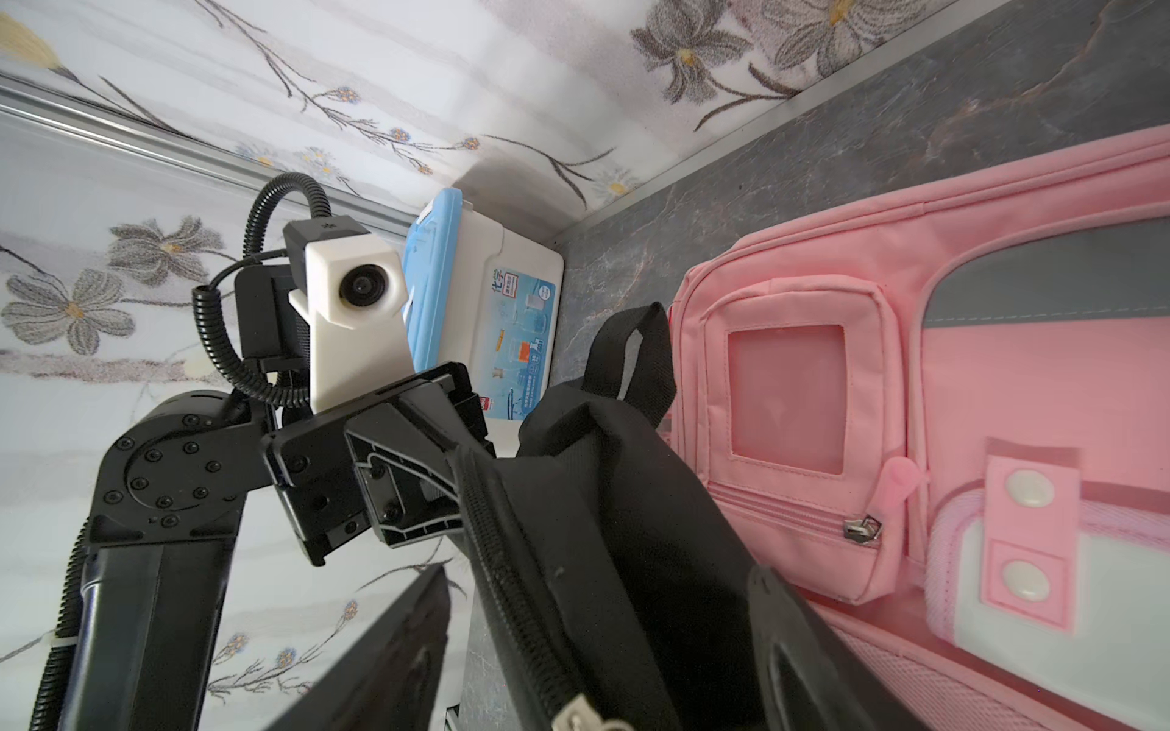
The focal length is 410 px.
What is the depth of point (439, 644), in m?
0.093
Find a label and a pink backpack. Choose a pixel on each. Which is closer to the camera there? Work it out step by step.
Label: at (509, 359), depth: about 55.2 cm
Pink backpack: at (920, 415), depth: about 18.5 cm
Comparison: 18.5 < 55.2
Answer: pink backpack
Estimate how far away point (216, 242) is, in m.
0.579
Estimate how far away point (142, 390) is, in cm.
53.2
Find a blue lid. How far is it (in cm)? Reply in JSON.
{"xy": [432, 237], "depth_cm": 50.6}
